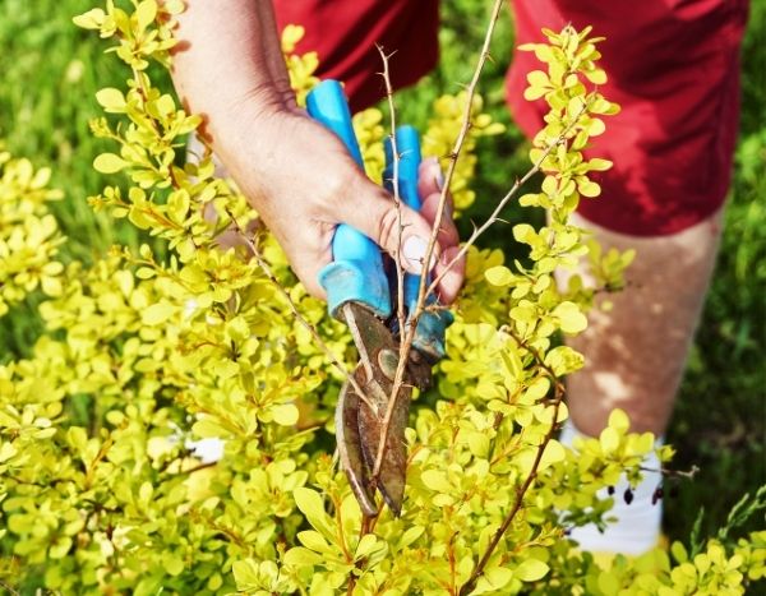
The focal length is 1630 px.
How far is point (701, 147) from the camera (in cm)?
106.0
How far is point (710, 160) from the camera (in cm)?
107.7
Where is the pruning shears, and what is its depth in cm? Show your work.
Position in the image: (375, 324)
Edge pixels: (337, 83), (395, 512)
Apparent span = √((395 - 337)² + (512 - 83)²) = 433 px
True span ≈ 20.9 cm
Depth = focal length × true span / apparent span = 1630 × 20.9 / 433 = 78.7 cm
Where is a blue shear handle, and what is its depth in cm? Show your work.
Position in the image: (347, 240)
Edge pixels: (330, 79), (373, 312)
Apparent span = √((373 - 330)² + (312 - 79)²) = 237 px
True span ≈ 11.7 cm
Depth = focal length × true span / apparent span = 1630 × 11.7 / 237 = 80.5 cm
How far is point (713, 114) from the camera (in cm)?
105.5
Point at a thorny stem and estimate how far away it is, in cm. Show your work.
Position in the image: (396, 193)
Edge pixels: (378, 45), (404, 356)
Apparent span = √((404 - 378)² + (356 - 45)²) = 312 px
True span ≈ 14.5 cm
Depth = focal length × true span / apparent span = 1630 × 14.5 / 312 = 75.8 cm
